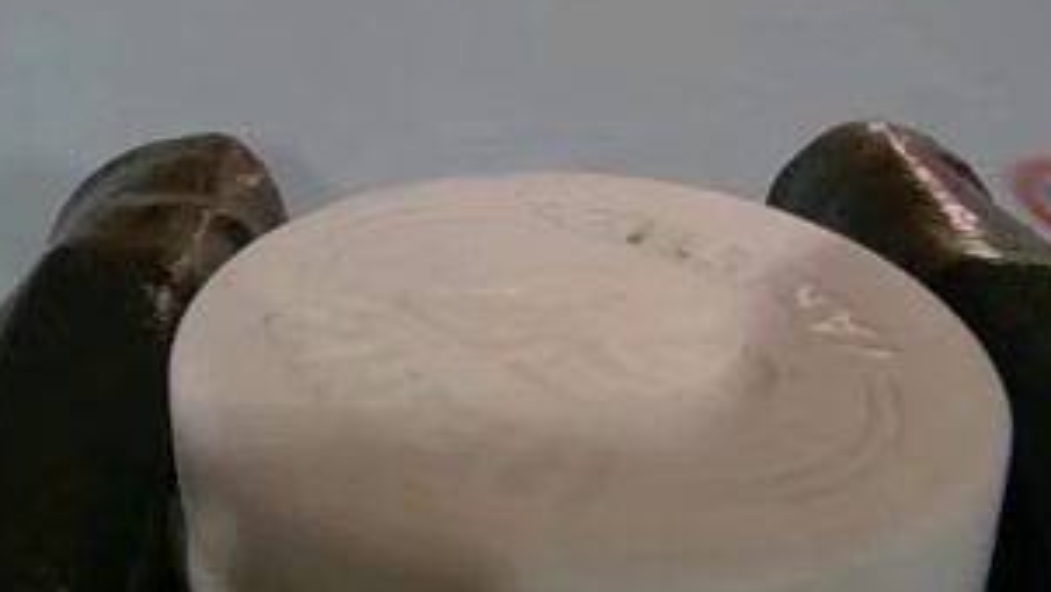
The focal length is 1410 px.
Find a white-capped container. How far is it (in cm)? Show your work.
Location: (593, 485)
Endpoints: (189, 565), (986, 565)
Size in pixels = 986 - 189 = 797 px
Physical size ≈ 3.3 cm
Depth = focal length × physical size / size in pixels = 1410 × 3.3 / 797 = 5.8 cm
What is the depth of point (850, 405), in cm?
6.2
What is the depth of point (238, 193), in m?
0.09
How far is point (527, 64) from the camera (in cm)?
23.9
